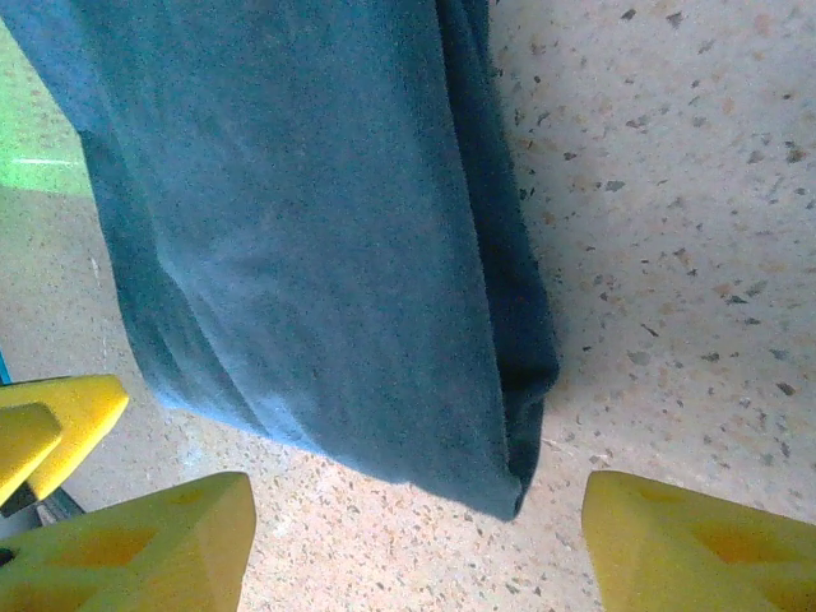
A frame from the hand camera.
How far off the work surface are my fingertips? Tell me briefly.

The tool tip's height over the work surface is 5.3 cm.

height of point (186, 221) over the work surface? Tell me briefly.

Relative to the work surface, the height of point (186, 221) is 3.0 cm.

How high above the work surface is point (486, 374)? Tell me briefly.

Measured up from the work surface, point (486, 374) is at 2.3 cm.

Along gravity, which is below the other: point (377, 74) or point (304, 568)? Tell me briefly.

The one that's lower is point (304, 568).

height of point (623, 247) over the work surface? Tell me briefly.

Relative to the work surface, the height of point (623, 247) is 0.0 cm.

